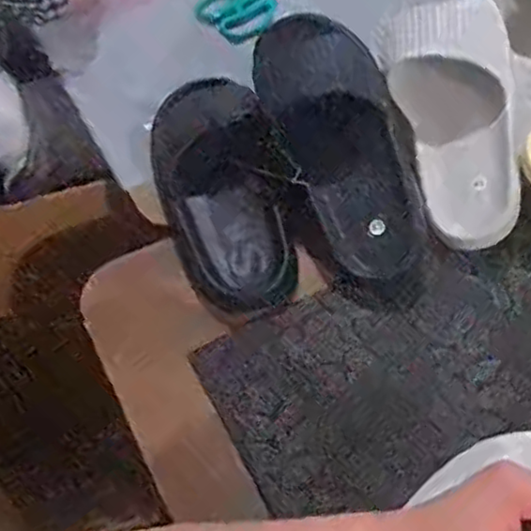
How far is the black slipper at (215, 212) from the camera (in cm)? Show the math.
Edge pixels: (189, 82), (264, 312)
Real size across the view ~ 21.6 cm
Apparent size = sqrt((264 - 189)**2 + (312 - 82)**2) = 242 px
Focal length ~ 690 px
Depth = focal length * real size / apparent size = 690 * 21.6 / 242 = 61.6 cm
